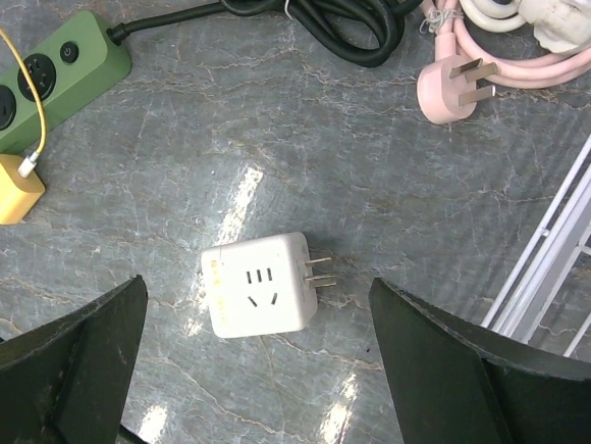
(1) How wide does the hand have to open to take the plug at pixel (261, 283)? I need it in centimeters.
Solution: 5.6 centimeters
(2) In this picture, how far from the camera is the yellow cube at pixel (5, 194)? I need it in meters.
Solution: 0.323 meters
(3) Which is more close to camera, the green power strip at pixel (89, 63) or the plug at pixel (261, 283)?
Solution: The plug
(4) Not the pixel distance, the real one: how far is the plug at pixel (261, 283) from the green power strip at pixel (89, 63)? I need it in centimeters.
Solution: 21.1 centimeters
